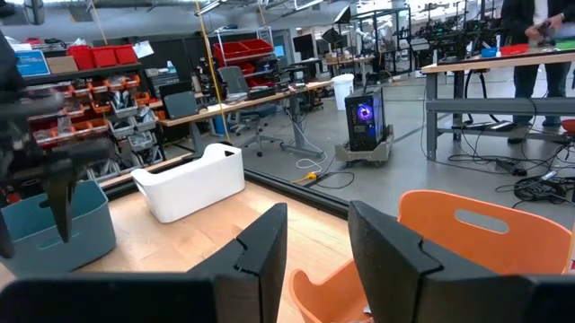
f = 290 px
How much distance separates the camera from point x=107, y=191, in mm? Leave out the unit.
703

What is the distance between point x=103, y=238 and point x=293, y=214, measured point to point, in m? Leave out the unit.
0.296

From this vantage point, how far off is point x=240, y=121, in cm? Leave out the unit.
445.9

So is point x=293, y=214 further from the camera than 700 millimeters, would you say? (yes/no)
No

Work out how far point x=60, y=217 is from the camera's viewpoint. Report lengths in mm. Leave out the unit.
297

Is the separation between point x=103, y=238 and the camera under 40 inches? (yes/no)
Yes

